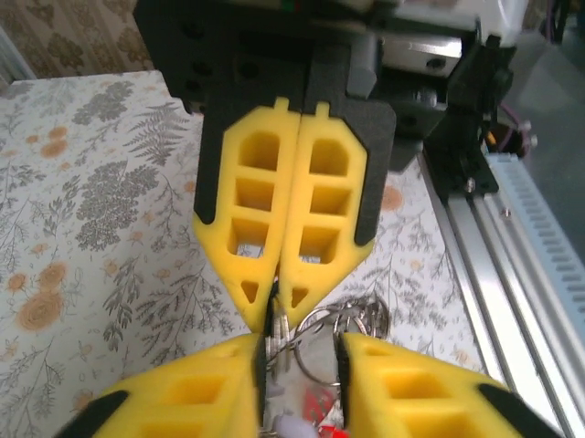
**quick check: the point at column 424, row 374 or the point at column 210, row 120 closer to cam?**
The point at column 424, row 374.

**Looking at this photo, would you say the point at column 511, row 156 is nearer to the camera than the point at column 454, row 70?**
No.

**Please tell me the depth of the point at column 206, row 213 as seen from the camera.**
9.6 centimeters.

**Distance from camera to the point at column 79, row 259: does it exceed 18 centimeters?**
Yes.

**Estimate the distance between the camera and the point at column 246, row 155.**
10.2 centimeters.

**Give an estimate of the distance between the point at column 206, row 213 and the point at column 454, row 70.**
9.1 centimeters.

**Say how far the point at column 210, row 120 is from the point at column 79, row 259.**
39.1 centimeters.

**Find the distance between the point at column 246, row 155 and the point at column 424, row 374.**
7.1 centimeters.

